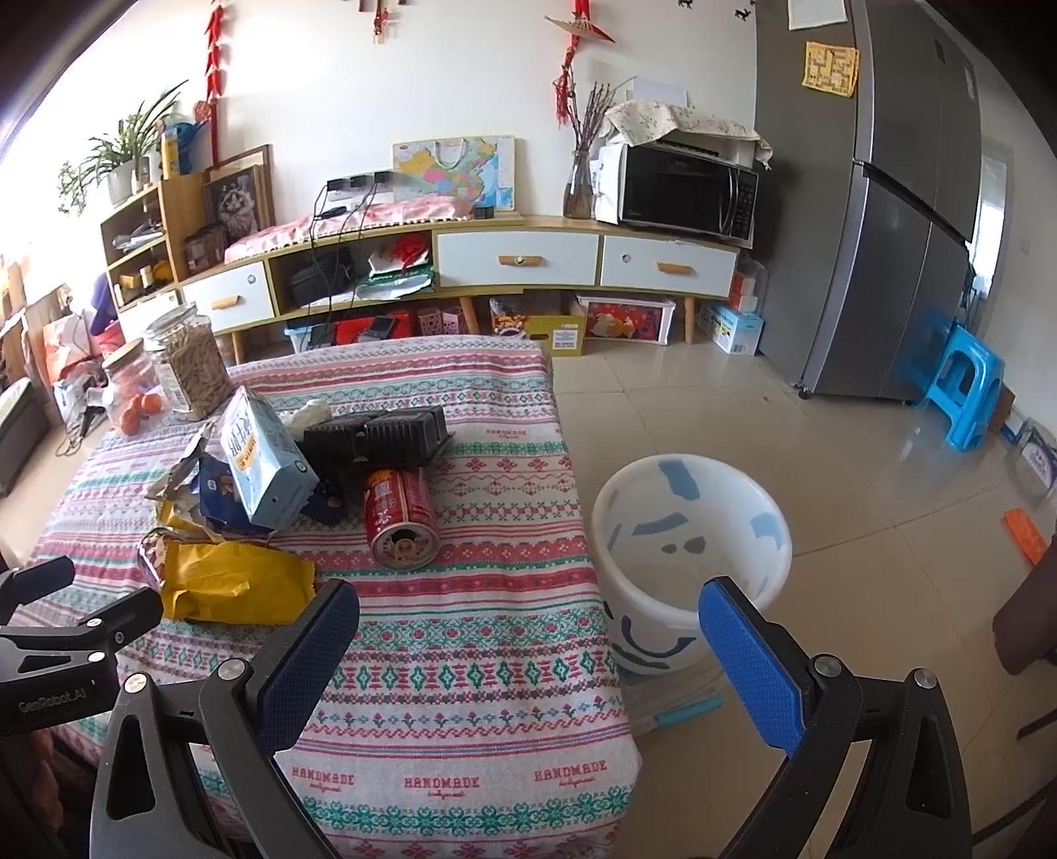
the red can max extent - 7 centimetres
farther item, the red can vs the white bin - The white bin
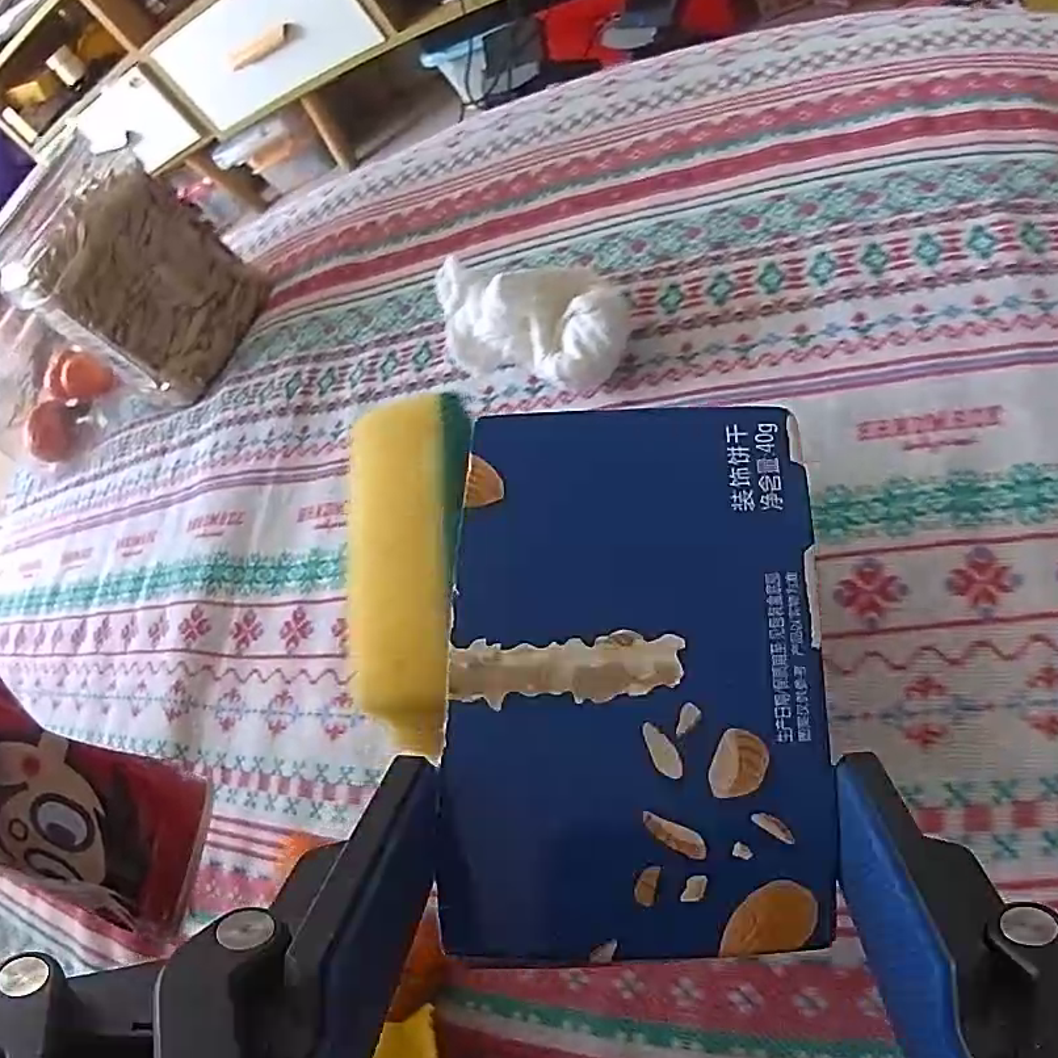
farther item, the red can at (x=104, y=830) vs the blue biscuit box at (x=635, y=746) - The red can
